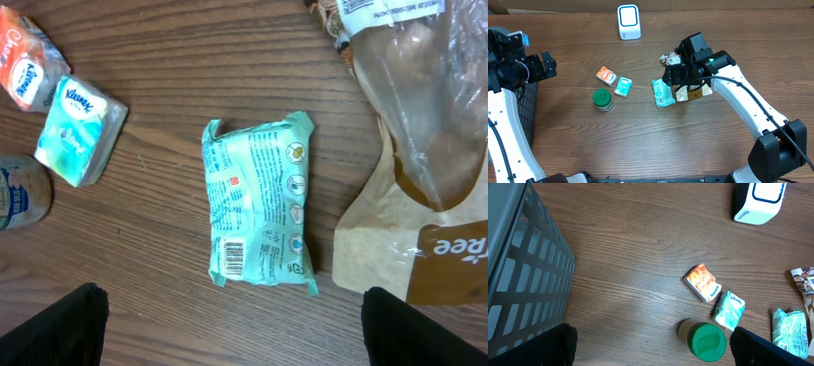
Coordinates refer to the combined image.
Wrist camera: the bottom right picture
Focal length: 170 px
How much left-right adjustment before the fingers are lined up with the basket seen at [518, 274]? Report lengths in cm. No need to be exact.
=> That's 11cm to the left.
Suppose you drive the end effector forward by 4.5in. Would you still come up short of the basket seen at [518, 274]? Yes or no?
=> No.
